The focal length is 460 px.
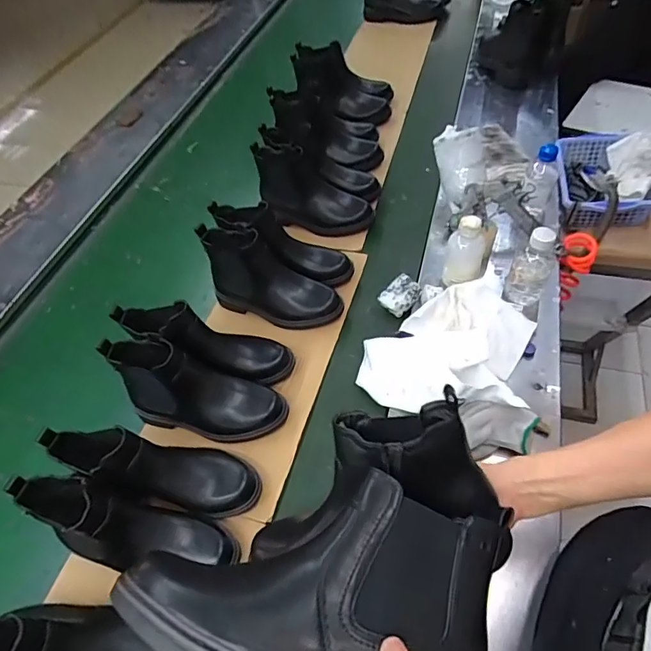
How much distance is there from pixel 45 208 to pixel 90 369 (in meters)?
0.54

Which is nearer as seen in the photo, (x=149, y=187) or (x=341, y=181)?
(x=341, y=181)

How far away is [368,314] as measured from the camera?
832mm

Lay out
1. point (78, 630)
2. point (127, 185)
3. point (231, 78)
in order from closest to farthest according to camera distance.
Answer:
point (78, 630) → point (127, 185) → point (231, 78)

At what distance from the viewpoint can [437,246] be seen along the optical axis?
0.89 meters

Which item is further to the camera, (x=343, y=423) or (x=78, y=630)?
(x=78, y=630)

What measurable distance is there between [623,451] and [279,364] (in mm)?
475

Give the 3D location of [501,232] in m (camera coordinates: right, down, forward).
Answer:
(0.329, -0.175, 0.864)

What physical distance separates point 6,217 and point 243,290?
0.74 meters

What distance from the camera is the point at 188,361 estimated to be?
65.9cm

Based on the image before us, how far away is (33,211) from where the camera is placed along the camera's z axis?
1.10 meters

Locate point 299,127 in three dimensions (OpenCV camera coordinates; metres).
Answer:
(-0.057, -0.439, 1.021)

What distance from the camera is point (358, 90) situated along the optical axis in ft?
3.92

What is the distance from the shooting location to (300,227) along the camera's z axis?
0.97 meters

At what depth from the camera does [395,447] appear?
1.254 ft

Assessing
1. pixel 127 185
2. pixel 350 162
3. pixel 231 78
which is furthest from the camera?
pixel 231 78

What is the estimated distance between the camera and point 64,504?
54.7cm

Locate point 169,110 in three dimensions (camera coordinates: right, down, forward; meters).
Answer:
(-0.472, -0.652, 1.395)

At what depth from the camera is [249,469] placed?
62.7 cm

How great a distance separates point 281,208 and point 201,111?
2.037 feet

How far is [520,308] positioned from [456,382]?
23.0 cm

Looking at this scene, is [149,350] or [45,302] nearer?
[149,350]

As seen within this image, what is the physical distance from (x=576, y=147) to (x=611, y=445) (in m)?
0.82
